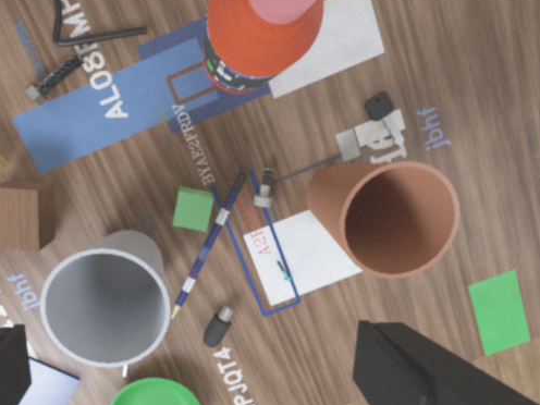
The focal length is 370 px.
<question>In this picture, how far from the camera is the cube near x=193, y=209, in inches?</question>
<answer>11.4in.</answer>
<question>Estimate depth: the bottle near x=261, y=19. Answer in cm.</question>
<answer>17.5cm.</answer>
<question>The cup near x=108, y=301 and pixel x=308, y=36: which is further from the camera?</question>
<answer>The cup near x=108, y=301.</answer>
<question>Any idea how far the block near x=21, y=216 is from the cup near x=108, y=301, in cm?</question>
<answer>9.9cm.</answer>
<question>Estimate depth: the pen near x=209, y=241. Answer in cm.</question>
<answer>31.9cm.</answer>
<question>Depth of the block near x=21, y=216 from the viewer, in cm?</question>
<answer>25.4cm.</answer>
